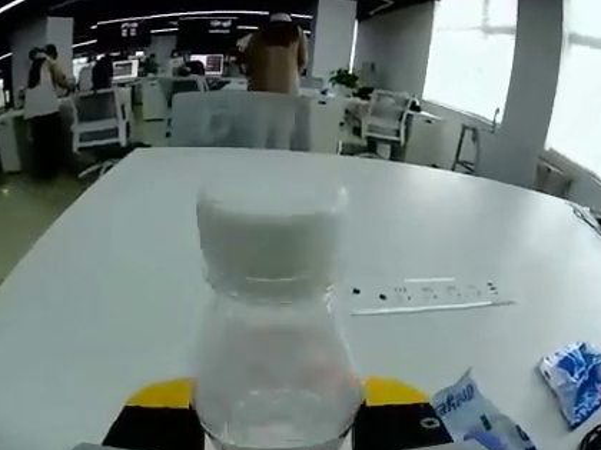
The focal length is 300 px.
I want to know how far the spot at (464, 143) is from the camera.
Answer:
9.0 feet
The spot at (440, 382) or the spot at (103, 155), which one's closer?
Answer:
the spot at (440, 382)
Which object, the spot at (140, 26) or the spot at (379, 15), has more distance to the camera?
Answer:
the spot at (379, 15)
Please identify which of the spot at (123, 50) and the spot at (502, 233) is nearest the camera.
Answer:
the spot at (502, 233)
